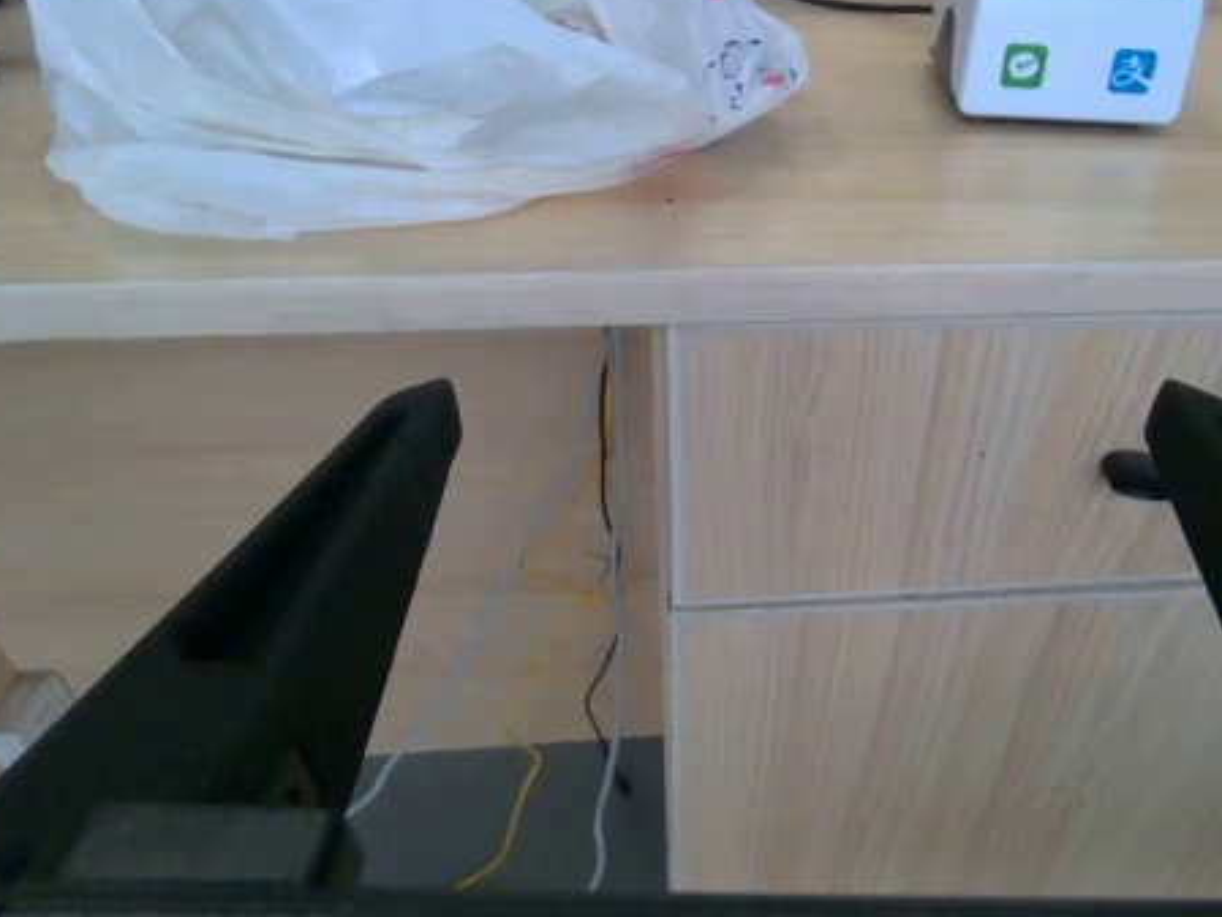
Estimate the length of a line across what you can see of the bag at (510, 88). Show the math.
Physical span: about 28.0 cm
Edges: (44, 88), (796, 88)
Apparent span = 796 - 44 = 752 px
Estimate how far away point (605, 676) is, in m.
1.110
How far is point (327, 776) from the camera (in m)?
0.085
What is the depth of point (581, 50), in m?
0.288
